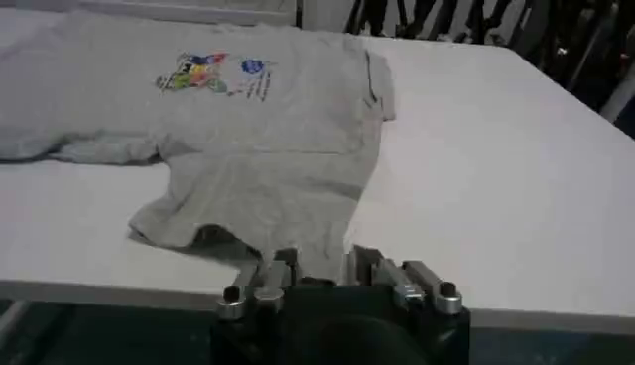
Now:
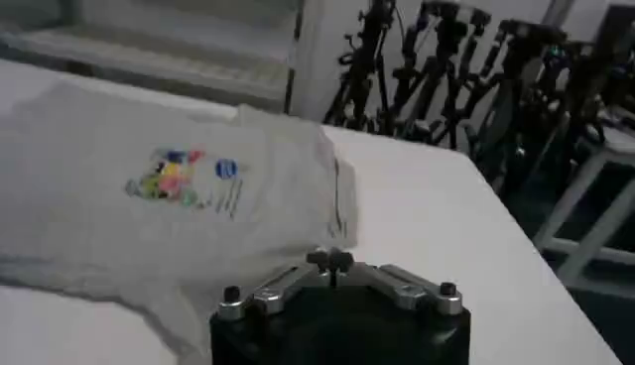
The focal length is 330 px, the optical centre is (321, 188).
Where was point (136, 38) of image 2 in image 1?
out of view
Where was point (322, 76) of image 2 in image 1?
out of view
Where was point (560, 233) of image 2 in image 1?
hidden
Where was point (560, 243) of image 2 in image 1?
hidden
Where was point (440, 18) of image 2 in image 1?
out of view
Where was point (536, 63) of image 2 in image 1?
out of view
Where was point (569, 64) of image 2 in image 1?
out of view
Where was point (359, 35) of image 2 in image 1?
out of view
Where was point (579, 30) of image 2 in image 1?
out of view
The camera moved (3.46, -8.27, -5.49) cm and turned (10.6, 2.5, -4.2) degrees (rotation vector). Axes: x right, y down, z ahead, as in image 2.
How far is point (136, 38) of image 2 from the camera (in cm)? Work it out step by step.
Match in image 1: out of view, so can't triangulate
Estimated depth ≈ 127.3 cm
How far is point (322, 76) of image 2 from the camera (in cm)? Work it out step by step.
Match in image 1: out of view, so can't triangulate
Estimated depth ≈ 150.8 cm
